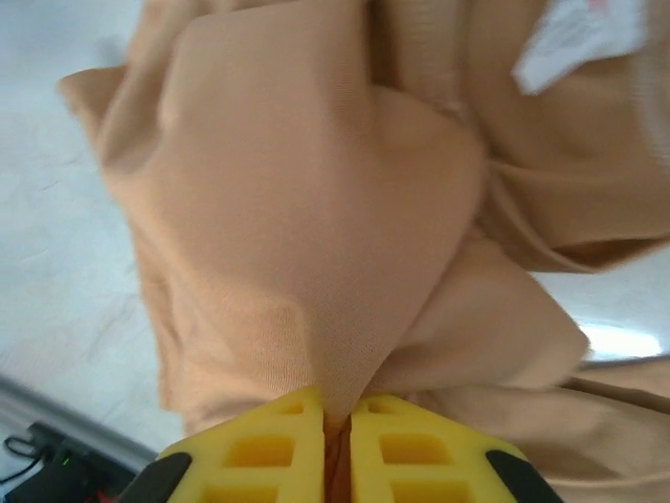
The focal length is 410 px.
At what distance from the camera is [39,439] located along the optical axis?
468 mm

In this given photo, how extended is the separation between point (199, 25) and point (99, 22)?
0.137 meters

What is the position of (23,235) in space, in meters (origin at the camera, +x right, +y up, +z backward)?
(-0.266, 0.015, -0.354)

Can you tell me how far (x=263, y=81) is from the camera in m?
0.114

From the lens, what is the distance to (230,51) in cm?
12.2

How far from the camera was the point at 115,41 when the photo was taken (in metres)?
0.226

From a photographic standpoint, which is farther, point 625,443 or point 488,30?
point 625,443

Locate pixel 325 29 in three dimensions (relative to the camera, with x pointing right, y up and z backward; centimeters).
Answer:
(-0.1, 6.3, -11.5)

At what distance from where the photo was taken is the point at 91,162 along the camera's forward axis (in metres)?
0.272

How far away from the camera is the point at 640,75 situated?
4.66 inches

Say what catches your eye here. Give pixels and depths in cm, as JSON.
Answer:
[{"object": "tan t-shirt", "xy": [293, 221], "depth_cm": 9.6}]

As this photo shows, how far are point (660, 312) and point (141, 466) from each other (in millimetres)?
418

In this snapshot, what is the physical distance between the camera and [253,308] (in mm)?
93

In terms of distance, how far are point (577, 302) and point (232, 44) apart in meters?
0.148

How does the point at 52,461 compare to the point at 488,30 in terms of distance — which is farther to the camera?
the point at 52,461

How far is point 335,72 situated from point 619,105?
0.285 ft

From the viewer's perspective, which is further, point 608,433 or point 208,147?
point 608,433

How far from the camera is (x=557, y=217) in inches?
5.49
